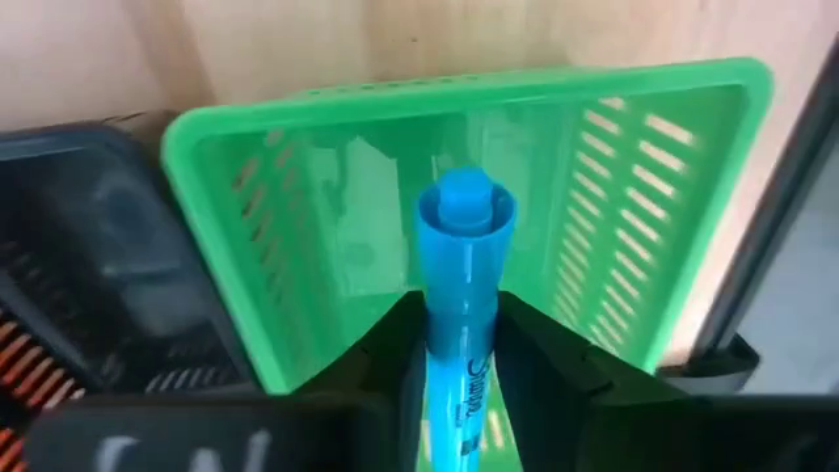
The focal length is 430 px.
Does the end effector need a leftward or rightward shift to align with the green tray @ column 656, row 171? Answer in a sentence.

The side of the gripper that the green tray @ column 656, row 171 is on is the right.

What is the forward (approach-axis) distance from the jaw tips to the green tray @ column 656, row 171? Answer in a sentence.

The forward offset of the green tray @ column 656, row 171 from the gripper's fingertips along the gripper's axis is 0.9 centimeters.

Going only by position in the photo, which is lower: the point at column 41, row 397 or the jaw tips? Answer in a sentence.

The point at column 41, row 397 is lower in the photo.

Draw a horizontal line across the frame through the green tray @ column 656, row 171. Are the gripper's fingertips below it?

Yes.

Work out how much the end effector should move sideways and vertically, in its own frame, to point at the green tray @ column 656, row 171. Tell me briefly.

Go 4.8 centimeters to the right and 3.5 centimeters up.

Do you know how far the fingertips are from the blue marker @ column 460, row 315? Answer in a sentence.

The gap from the gripper tips to the blue marker @ column 460, row 315 is around 2.7 centimeters.

